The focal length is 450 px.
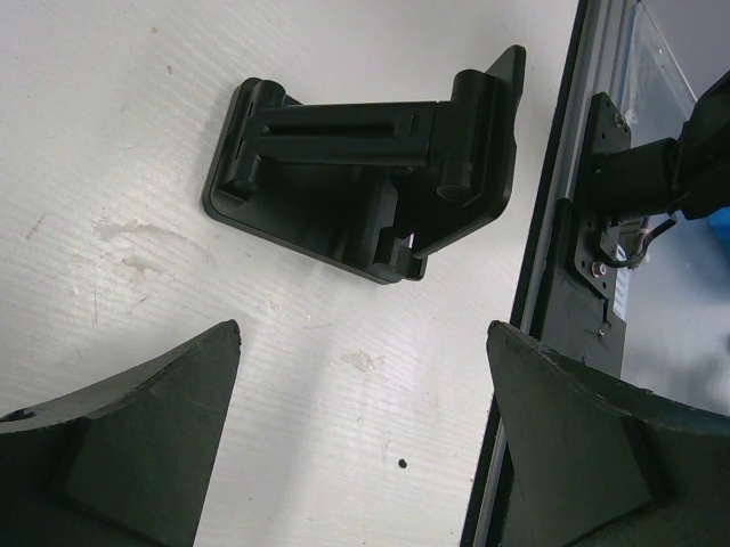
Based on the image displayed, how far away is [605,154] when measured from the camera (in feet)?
1.348

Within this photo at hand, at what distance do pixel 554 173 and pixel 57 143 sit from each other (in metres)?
0.360

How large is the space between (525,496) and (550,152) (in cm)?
33.9

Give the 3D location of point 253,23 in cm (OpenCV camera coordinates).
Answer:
(-5.6, -12.6, 21.6)

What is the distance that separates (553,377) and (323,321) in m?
0.144

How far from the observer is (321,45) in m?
0.240

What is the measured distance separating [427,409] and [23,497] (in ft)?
0.746

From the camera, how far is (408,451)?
254mm

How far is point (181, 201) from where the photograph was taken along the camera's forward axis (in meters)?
0.188

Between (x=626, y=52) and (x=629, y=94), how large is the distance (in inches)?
1.99

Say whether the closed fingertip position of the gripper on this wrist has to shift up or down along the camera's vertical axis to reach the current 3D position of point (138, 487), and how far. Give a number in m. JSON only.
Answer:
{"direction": "down", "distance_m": 0.022}

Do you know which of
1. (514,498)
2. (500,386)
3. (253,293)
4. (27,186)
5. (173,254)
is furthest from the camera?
(514,498)

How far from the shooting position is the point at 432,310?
0.275 meters

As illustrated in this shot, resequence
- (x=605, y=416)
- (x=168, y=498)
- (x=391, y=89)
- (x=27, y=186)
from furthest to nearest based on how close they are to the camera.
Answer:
(x=391, y=89) > (x=27, y=186) > (x=168, y=498) > (x=605, y=416)

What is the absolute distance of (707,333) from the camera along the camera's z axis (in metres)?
0.590

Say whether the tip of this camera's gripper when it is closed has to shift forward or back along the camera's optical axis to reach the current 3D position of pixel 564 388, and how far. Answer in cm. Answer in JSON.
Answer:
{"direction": "back", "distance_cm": 5.8}

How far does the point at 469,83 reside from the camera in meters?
0.160

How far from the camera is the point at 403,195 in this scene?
0.229 meters

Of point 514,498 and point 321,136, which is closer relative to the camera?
point 321,136

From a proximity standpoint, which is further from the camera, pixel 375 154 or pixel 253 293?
pixel 253 293

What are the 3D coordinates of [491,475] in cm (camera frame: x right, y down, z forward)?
(8.3, 13.2, 30.0)

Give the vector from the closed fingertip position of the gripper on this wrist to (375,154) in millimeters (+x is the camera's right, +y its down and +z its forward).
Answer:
(5, -64, 17)

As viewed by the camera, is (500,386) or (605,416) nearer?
(605,416)

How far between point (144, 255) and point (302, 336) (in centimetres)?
8.0

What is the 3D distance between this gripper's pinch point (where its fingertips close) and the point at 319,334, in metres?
0.079

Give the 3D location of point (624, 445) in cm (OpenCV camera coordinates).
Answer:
(4.0, 2.6, 7.0)

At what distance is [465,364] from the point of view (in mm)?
290
